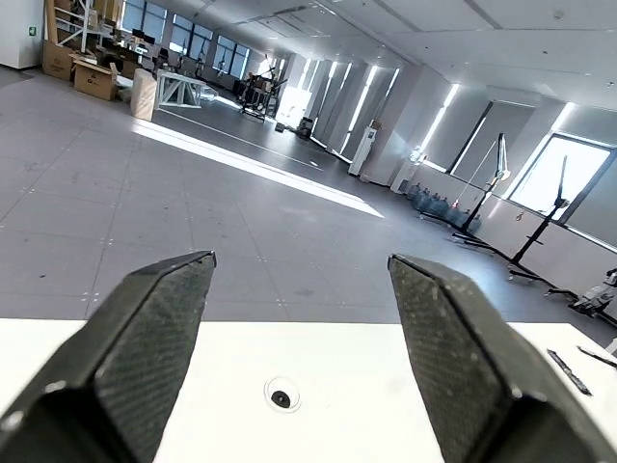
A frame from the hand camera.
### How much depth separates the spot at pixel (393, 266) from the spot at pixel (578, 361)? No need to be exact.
80 centimetres

